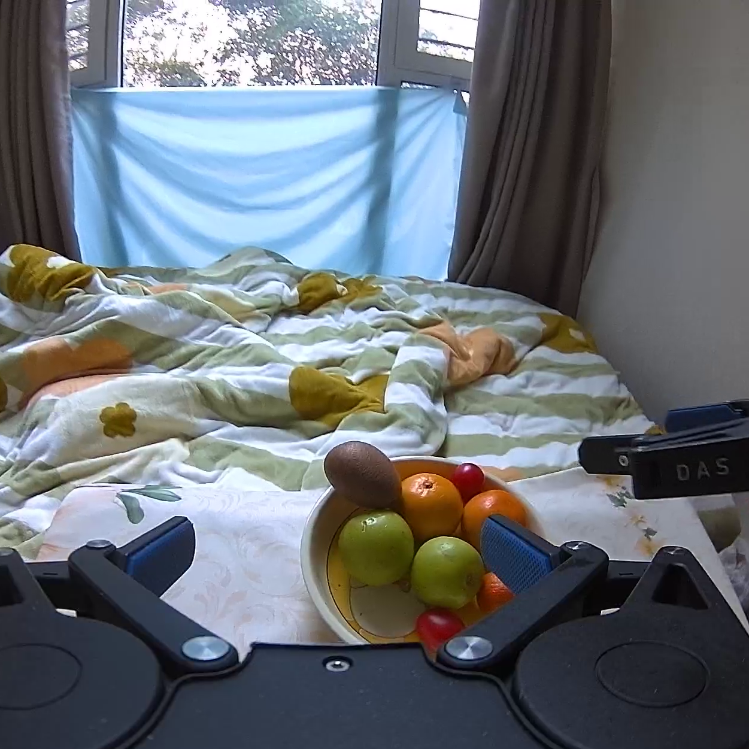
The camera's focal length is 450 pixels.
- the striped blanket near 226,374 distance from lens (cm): 78
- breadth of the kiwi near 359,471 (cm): 4
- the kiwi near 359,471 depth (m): 0.32
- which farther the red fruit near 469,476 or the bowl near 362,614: red fruit
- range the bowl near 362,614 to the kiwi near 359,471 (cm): 10
